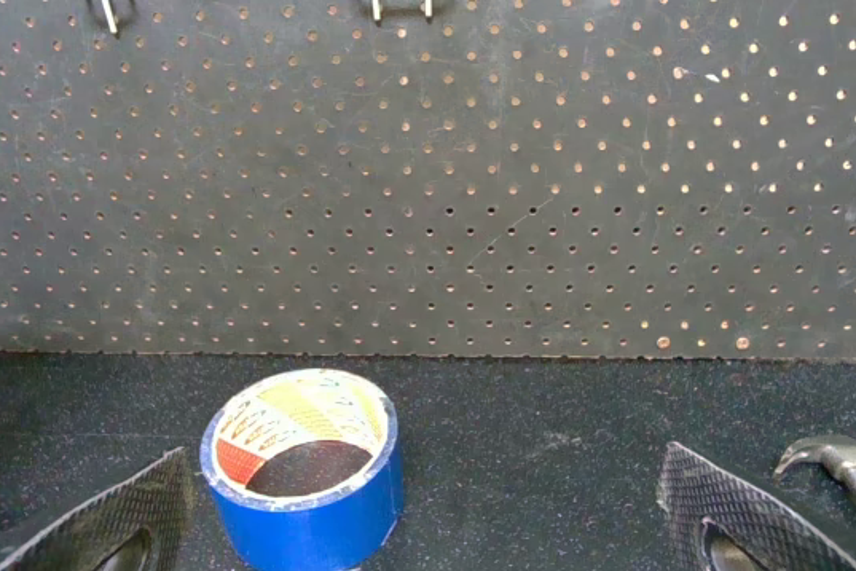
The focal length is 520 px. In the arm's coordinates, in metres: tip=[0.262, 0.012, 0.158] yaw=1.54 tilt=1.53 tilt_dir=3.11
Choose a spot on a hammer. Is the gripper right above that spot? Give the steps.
Hammer: pixel (852, 464)
Going straight down, the gripper lands: below the image
Offset right in the image ~ 0.207 m
Offset up in the image ~ 0.111 m
Image right, in the arm's axes = (cos(yaw), sin(yaw)) = (cos(1.54), sin(1.54)) = (0.031, 1.000)
Image up, in the arm's axes = (-sin(yaw), cos(yaw)) = (-1.000, 0.031)
Move = offset right * image right + offset up * image up = 0.207 * (0.031, 1.000) + 0.111 * (-1.000, 0.031) = (-0.105, 0.210) m
Goal = tip + move = (0.262, 0.012) + (-0.105, 0.210) = (0.157, 0.222) m
Length of the move = sqrt((-0.105)**2 + 0.210**2) = 0.235 m
Lined up (within 0.02 m)? 0.235 >= 0.02, so no
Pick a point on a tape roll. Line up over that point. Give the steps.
Tape roll: pixel (302, 471)
Going straight down, the gripper lands: below the image
Offset right in the image ~ -0.075 m
Offset up in the image ~ 0.126 m
Image right, in the arm's axes = (cos(yaw), sin(yaw)) = (cos(1.54), sin(1.54)) = (0.031, 1.000)
Image up, in the arm's axes = (-sin(yaw), cos(yaw)) = (-1.000, 0.031)
Move = offset right * image right + offset up * image up = -0.075 * (0.031, 1.000) + 0.126 * (-1.000, 0.031) = (-0.128, -0.071) m
Goal = tip + move = (0.262, 0.012) + (-0.128, -0.071) = (0.134, -0.059) m
Length of the move = sqrt((-0.128)**2 + (-0.071)**2) = 0.146 m
Already lined up (within 0.02 m)? 0.146 >= 0.02, so no
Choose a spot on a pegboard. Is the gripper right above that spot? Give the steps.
Pegboard: pixel (429, 192)
Going straight down, the gripper lands: below the image
Offset right in the image ~ -0.002 m
Offset up in the image ~ 0.242 m
Image right, in the arm's axes = (cos(yaw), sin(yaw)) = (cos(1.54), sin(1.54)) = (0.031, 1.000)
Image up, in the arm's axes = (-sin(yaw), cos(yaw)) = (-1.000, 0.031)
Move = offset right * image right + offset up * image up = -0.002 * (0.031, 1.000) + 0.242 * (-1.000, 0.031) = (-0.242, 0.006) m
Goal = tip + move = (0.262, 0.012) + (-0.242, 0.006) = (0.020, 0.018) m
Length of the move = sqrt((-0.242)**2 + 0.006**2) = 0.242 m
Lined up (within 0.02 m)? 0.242 >= 0.02, so no
